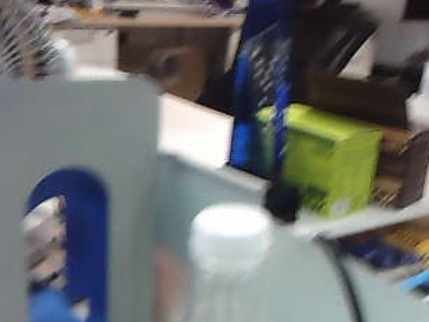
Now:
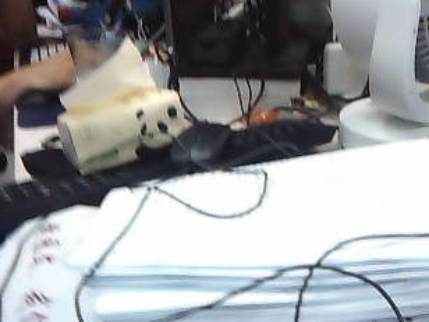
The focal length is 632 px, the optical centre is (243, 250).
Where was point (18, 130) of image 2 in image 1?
out of view
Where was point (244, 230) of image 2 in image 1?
out of view
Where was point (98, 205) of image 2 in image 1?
out of view
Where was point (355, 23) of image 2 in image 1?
out of view
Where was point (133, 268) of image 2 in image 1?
out of view
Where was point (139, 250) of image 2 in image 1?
out of view
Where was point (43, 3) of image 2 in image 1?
out of view
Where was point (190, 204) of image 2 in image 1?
out of view
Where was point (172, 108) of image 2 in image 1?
out of view
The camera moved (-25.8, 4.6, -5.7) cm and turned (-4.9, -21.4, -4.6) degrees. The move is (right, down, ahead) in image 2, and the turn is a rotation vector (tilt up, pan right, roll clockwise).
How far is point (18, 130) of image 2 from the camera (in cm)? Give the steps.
Same point in image 1: out of view, so can't triangulate
Depth by eye ≈ 96.8 cm
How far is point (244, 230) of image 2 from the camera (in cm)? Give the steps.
Same point in image 1: out of view, so can't triangulate
Depth by eye ≈ 49.7 cm
